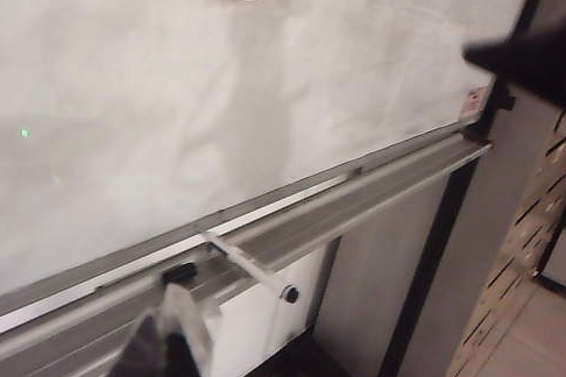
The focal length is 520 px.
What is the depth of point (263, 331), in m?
1.47
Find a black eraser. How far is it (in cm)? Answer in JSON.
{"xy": [182, 274], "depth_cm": 50.9}
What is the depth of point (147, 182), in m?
0.47
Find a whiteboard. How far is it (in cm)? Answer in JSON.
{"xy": [55, 91], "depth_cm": 35.5}
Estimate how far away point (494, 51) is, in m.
0.36
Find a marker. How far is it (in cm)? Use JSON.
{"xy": [267, 277], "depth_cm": 50.5}
